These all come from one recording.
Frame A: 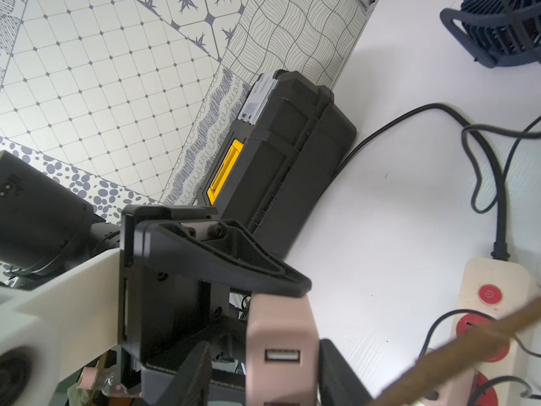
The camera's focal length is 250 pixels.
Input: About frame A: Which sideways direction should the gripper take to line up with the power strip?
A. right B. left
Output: A
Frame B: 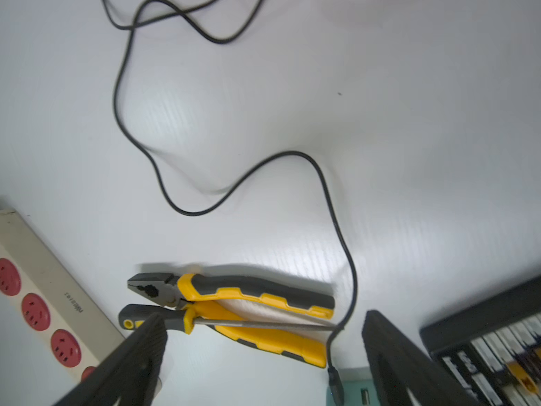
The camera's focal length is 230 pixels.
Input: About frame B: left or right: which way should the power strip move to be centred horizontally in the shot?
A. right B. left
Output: A
